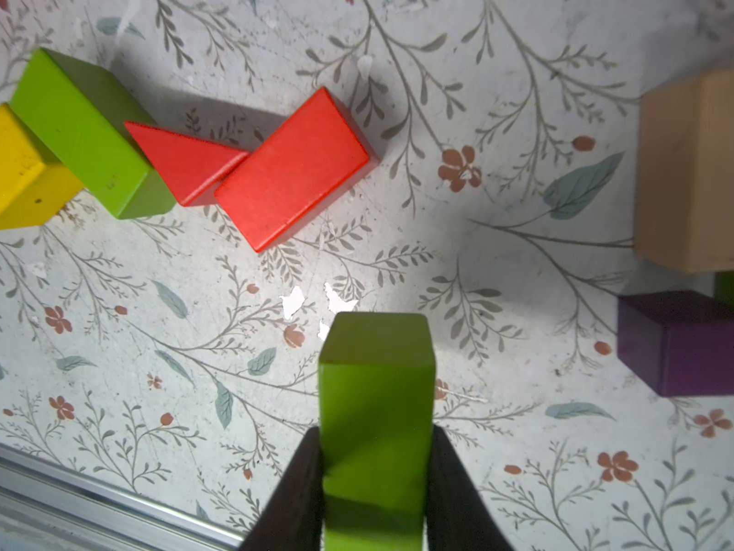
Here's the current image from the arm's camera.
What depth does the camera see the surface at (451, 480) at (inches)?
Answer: 2.8
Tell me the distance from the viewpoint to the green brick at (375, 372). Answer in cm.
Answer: 7.4
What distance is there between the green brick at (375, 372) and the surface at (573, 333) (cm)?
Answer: 11.9
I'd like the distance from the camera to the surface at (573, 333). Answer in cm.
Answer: 14.3
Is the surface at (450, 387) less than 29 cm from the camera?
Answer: Yes
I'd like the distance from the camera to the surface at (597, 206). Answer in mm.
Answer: 128
